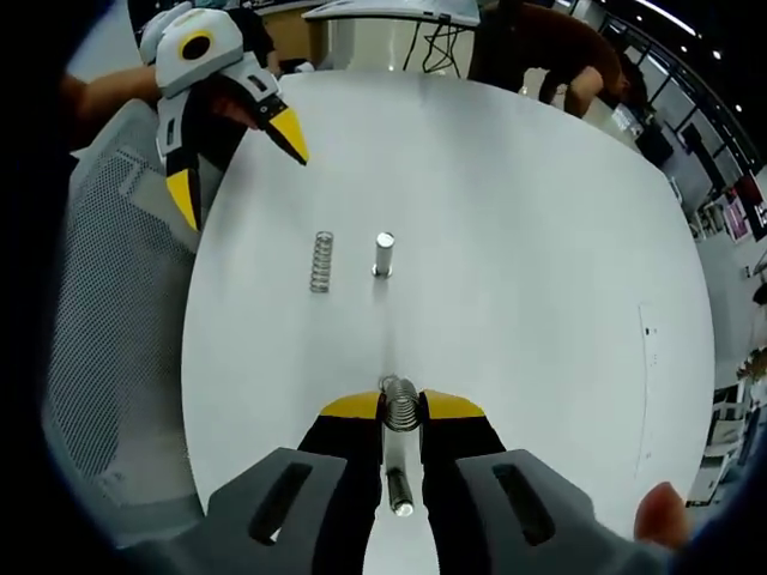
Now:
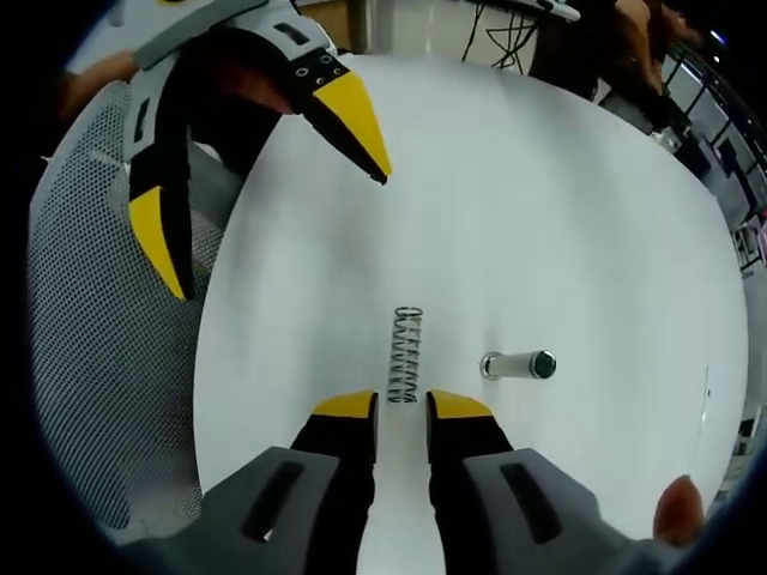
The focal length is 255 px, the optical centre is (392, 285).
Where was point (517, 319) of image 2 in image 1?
[399, 241]
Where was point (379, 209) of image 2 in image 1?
[311, 184]
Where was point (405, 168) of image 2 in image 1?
[330, 158]
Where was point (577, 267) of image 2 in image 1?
[453, 210]
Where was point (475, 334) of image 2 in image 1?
[368, 251]
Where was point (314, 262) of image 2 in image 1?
[271, 218]
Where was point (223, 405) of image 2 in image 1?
[209, 315]
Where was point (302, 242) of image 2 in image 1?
[264, 208]
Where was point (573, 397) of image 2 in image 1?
[453, 296]
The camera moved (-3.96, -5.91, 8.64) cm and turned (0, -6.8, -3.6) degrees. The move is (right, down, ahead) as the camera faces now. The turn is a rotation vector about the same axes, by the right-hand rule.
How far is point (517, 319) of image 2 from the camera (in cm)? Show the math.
In image 1: (399, 241)
Lens distortion: too large to triangulate
Depth by eye ≈ 14.0 cm
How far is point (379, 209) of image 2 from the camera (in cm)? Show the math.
In image 1: (311, 184)
Lens distortion: too large to triangulate
Depth by eye ≈ 16.5 cm
